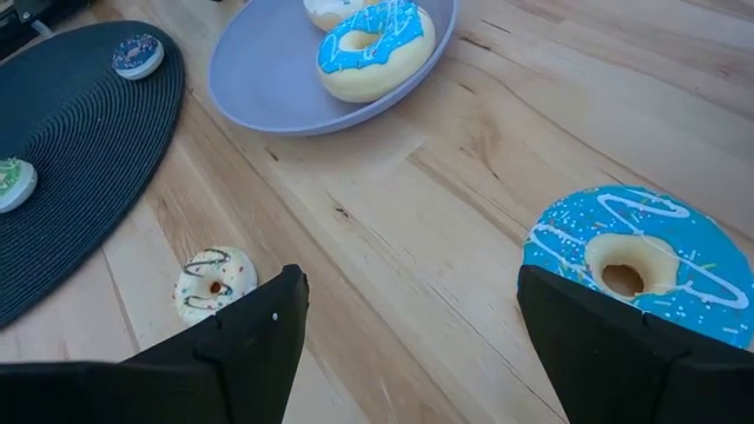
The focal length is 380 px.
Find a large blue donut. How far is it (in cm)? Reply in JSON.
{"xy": [391, 19], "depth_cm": 24.5}
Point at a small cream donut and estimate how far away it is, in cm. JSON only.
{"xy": [218, 276], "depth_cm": 21.6}
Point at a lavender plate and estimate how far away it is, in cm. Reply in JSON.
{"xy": [271, 94], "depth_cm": 29.5}
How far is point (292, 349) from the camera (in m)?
0.092
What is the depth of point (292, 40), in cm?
32.2
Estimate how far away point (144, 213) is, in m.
0.279
